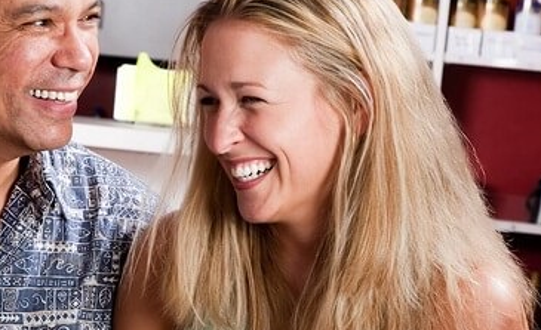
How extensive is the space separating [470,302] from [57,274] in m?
0.59

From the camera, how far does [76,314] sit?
2.11 m

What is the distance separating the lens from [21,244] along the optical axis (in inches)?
82.7

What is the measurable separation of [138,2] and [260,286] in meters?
4.64

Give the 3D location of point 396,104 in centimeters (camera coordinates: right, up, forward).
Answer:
(18, 8, 207)

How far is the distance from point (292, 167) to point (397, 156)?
0.48ft

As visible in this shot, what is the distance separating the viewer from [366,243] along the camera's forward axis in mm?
2008

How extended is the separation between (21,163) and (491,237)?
0.70 m

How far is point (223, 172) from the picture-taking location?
7.04ft

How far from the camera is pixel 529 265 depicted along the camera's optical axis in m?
6.58

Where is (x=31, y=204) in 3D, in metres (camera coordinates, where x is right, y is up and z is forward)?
(-0.35, -0.06, 2.14)

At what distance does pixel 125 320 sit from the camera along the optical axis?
211 centimetres

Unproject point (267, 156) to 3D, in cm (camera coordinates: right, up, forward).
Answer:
(0, 1, 203)

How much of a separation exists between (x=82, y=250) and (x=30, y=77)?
0.26m

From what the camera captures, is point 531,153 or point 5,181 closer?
point 5,181

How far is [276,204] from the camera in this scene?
2.05 meters

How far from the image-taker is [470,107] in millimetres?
6713

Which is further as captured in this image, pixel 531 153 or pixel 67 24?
pixel 531 153

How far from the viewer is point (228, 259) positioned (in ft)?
6.93

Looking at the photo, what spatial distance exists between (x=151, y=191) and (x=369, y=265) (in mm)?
486
